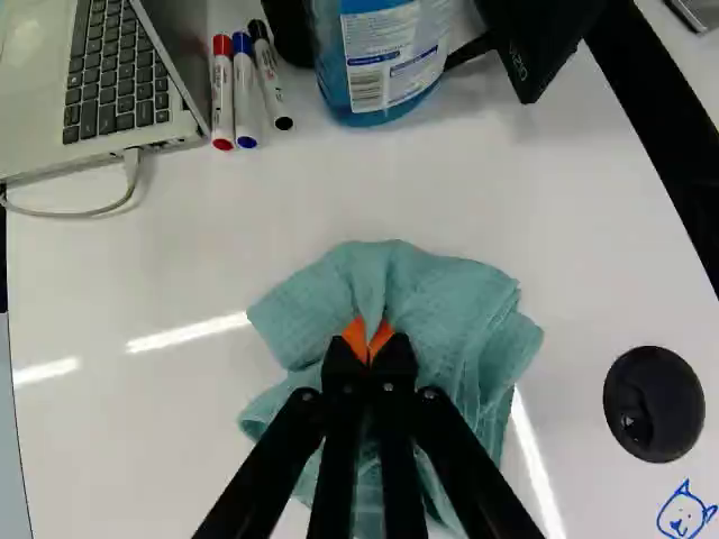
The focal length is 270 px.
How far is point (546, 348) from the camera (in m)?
0.216
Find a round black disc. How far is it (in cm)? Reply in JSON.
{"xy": [654, 421], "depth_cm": 20.5}
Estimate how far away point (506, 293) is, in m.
0.208
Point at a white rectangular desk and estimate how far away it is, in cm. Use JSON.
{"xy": [157, 270], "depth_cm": 22.8}
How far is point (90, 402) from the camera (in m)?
0.208
